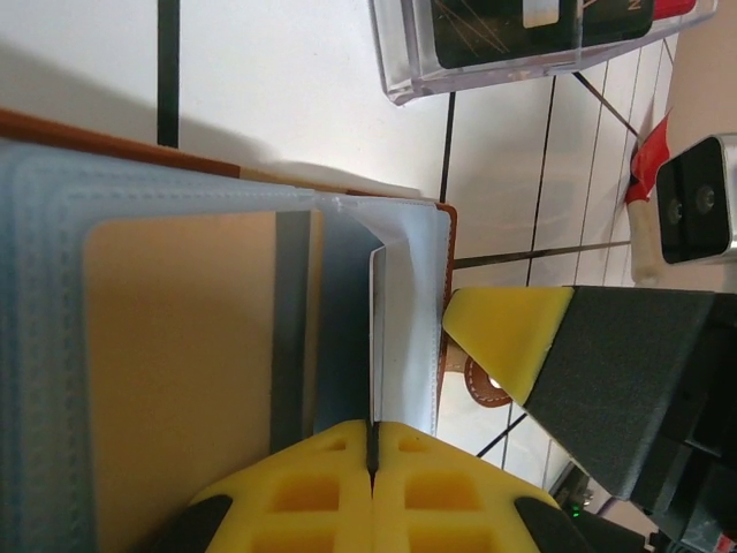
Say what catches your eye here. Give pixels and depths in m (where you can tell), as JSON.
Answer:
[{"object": "cards", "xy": [518, 29], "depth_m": 0.117}, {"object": "clear box", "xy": [403, 69]}]

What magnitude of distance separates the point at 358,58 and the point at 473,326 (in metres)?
0.08

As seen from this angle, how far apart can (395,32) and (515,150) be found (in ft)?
0.32

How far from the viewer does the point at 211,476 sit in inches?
2.86

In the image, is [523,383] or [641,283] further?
[641,283]

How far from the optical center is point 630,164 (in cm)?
41.2

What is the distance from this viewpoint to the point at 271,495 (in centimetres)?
6.7

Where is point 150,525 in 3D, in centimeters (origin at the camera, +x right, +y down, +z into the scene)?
(-3.1, 3.5, 6.4)

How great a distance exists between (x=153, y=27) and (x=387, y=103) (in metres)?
0.07

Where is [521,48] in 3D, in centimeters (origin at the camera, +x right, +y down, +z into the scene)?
(4.1, -6.1, 11.9)

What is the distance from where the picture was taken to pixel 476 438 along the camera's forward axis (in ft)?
0.72

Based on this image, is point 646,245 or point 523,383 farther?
point 646,245

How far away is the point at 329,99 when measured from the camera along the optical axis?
0.11 metres

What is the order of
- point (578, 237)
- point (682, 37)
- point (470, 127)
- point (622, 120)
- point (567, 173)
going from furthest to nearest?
point (682, 37) → point (622, 120) → point (578, 237) → point (567, 173) → point (470, 127)

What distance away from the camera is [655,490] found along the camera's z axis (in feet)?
0.39

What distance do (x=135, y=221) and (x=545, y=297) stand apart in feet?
0.34

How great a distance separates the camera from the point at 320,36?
0.10m

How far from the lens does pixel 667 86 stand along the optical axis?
504 millimetres
